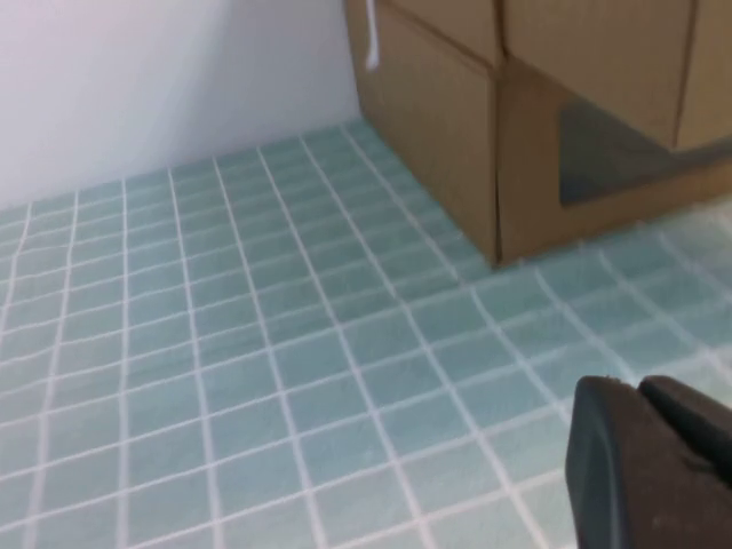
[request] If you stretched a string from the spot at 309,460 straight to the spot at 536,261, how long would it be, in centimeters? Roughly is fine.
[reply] 23
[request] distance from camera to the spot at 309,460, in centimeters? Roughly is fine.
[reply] 38
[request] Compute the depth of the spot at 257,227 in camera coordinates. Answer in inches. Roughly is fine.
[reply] 24
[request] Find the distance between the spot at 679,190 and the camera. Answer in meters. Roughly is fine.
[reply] 0.52
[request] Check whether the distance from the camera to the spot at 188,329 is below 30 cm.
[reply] nope
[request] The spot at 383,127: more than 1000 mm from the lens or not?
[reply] nope
